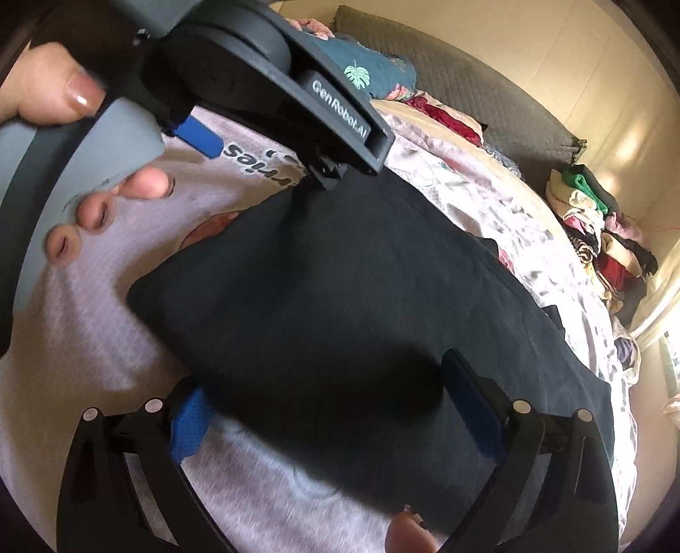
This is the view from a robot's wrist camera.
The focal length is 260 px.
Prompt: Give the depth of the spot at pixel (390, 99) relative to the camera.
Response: About 0.991 meters from the camera.

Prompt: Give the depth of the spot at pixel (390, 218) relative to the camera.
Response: About 0.169 meters from the camera.

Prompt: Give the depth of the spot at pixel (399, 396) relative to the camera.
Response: About 0.100 meters from the camera.

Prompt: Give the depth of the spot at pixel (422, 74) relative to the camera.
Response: About 1.326 meters from the camera.

